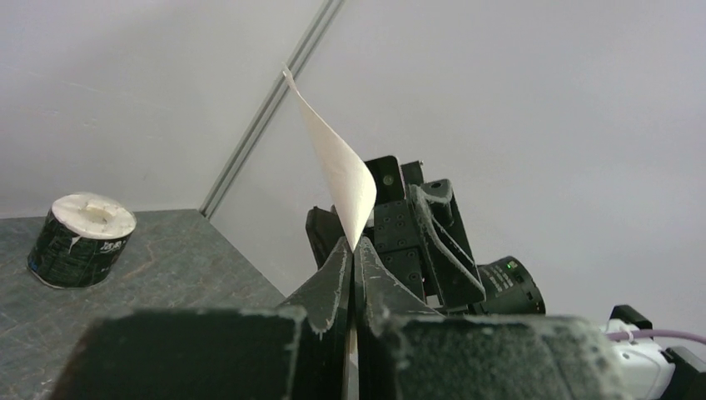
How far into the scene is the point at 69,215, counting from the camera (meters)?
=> 0.483 m
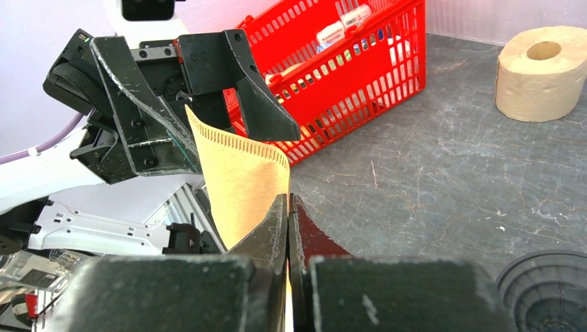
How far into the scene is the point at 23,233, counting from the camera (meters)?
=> 0.425 m
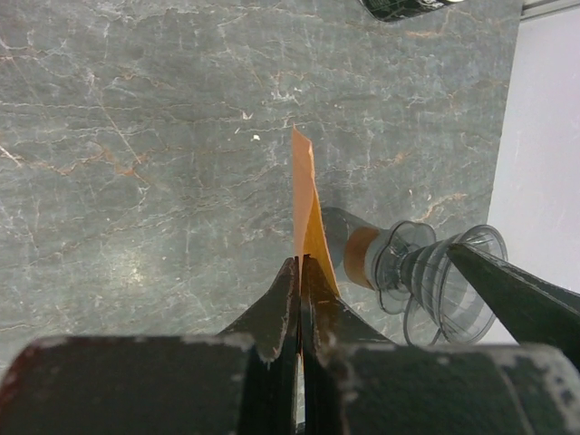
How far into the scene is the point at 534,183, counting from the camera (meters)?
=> 0.693 m
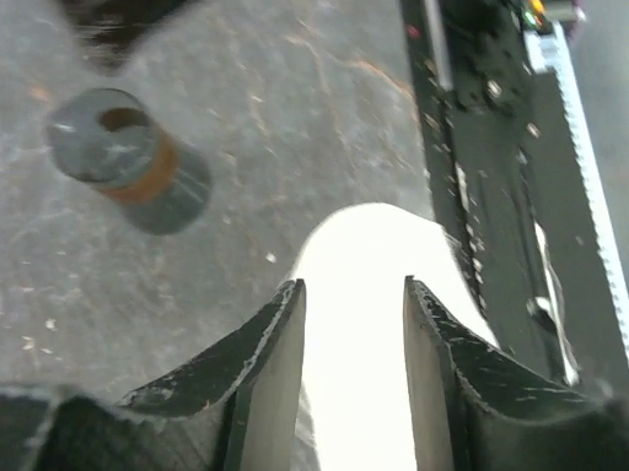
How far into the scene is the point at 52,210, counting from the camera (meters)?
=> 0.517 m
